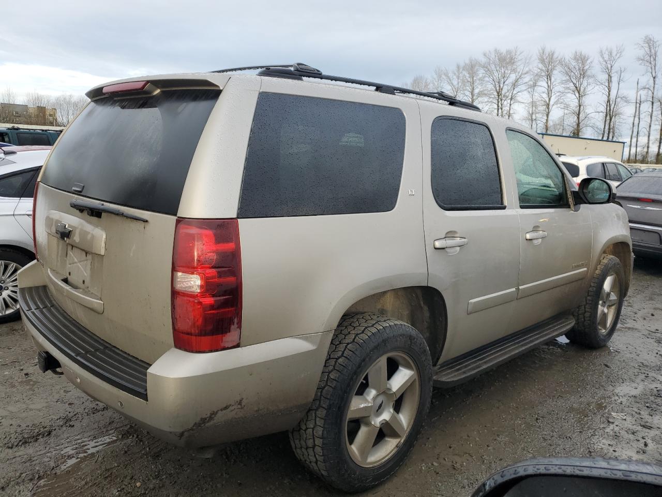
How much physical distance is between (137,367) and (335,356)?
2.73 feet

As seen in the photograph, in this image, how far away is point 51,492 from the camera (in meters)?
2.43

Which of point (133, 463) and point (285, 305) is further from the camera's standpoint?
point (133, 463)

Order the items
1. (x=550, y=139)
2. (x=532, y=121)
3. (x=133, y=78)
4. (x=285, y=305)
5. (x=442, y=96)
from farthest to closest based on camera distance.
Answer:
(x=532, y=121) → (x=550, y=139) → (x=442, y=96) → (x=133, y=78) → (x=285, y=305)

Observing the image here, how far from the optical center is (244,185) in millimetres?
1977

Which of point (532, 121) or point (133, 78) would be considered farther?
point (532, 121)

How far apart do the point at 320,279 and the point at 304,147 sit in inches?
23.2

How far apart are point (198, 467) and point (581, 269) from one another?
316 cm

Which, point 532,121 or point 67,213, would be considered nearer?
point 67,213

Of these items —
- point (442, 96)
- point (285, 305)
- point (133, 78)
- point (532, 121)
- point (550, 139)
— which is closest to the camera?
point (285, 305)

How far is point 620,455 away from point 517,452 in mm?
590

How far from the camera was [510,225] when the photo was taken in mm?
3199

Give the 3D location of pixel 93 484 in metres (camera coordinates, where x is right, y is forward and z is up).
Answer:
(-1.18, 2.50, -1.17)

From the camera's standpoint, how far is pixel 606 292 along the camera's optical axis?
446 centimetres

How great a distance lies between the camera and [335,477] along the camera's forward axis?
89.6 inches

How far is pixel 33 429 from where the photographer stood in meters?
2.99

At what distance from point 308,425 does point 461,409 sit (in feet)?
5.19

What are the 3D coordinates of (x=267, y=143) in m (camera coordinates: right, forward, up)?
(-0.26, 2.09, 0.43)

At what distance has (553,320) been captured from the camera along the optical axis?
3.99m

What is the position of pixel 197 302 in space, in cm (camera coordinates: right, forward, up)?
(-49, 187, -20)

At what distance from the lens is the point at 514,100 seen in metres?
60.5

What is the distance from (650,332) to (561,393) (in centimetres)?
215

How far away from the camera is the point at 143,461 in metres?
2.69
